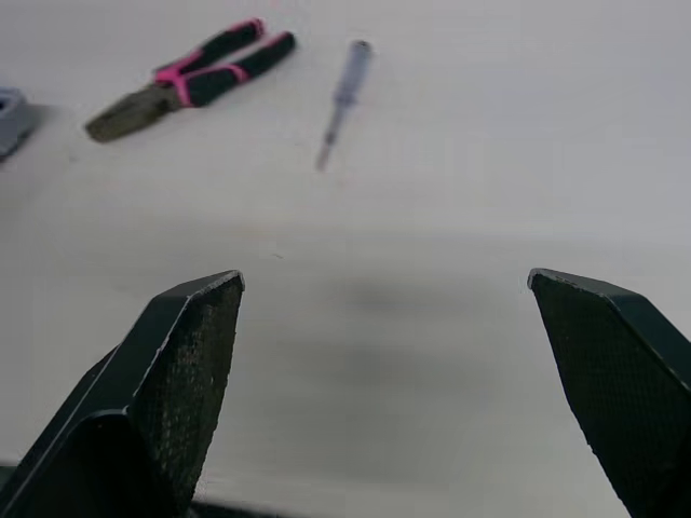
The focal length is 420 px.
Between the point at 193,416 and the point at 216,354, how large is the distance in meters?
0.014

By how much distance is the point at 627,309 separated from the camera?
0.070 meters

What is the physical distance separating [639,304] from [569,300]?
1.4 centimetres

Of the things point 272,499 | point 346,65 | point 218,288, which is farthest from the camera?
point 346,65

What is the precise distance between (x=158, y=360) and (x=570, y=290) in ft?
0.247

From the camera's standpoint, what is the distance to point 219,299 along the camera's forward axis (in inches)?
3.34

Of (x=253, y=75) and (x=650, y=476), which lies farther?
(x=253, y=75)

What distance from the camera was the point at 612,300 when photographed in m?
0.072

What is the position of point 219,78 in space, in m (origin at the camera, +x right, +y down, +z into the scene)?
(-0.082, -0.114, 0.275)

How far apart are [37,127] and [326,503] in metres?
0.291

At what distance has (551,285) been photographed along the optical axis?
9.2 cm

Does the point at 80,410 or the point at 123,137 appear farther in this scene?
the point at 123,137

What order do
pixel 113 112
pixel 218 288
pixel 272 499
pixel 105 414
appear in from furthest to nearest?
pixel 113 112 > pixel 272 499 > pixel 218 288 > pixel 105 414

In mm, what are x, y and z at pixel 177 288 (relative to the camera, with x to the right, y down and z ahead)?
(-31, 6, 79)

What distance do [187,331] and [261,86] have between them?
0.860 feet

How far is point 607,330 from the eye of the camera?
2.82 inches

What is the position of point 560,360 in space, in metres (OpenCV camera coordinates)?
(0.045, 0.022, 0.089)

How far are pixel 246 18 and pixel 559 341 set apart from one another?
1.202 feet

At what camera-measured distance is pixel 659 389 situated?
6.0cm

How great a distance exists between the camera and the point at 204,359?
0.247 feet

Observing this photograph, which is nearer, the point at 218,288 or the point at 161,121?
the point at 218,288

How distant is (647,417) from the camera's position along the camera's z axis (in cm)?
6.3

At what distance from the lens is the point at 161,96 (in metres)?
0.266
